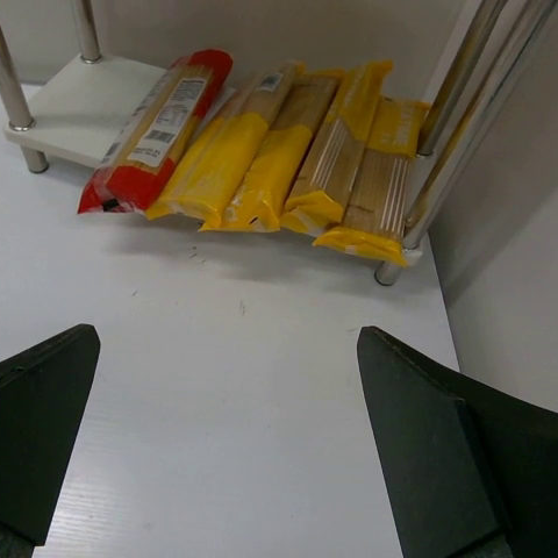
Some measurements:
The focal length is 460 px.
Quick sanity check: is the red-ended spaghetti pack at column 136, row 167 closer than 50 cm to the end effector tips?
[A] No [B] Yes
B
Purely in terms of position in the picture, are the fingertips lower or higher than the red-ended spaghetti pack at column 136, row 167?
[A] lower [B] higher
A
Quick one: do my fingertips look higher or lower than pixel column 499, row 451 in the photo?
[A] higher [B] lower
A
